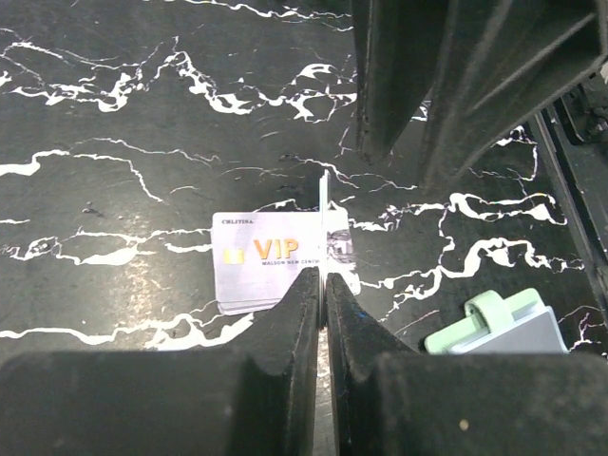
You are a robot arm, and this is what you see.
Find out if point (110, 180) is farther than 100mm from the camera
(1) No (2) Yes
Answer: 2
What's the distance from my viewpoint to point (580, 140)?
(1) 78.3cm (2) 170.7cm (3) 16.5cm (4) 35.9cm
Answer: 4
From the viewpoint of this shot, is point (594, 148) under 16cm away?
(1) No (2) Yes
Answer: 1
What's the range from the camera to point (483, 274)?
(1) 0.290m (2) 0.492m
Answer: 1
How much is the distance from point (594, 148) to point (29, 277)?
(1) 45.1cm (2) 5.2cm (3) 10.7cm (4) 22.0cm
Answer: 1
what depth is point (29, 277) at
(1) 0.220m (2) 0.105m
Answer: 1
